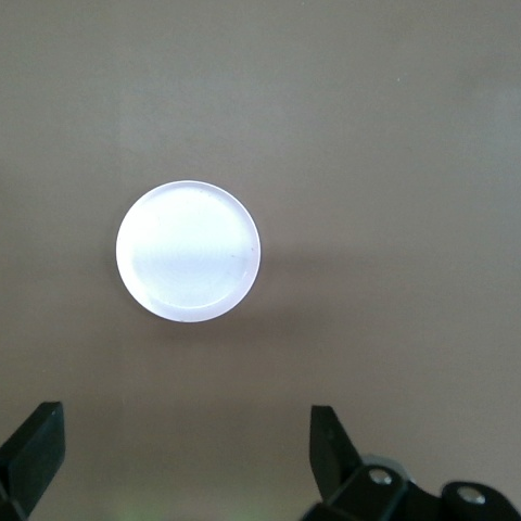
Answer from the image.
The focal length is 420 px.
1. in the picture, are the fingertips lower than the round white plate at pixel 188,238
yes
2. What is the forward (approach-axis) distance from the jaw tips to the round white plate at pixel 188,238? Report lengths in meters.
0.398m
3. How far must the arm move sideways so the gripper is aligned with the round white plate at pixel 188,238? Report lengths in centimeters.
2.5cm left
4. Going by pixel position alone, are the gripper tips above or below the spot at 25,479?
above
